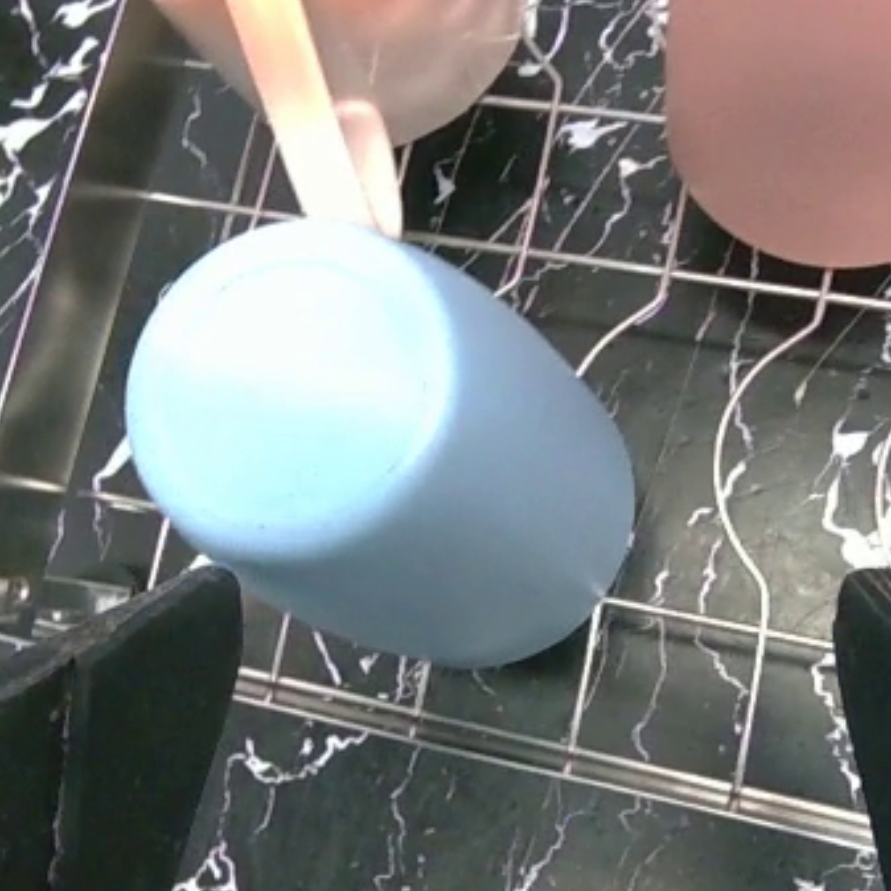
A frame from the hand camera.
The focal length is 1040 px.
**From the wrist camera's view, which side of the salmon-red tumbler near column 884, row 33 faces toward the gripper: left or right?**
left

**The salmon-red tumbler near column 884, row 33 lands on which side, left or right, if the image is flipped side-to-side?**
left

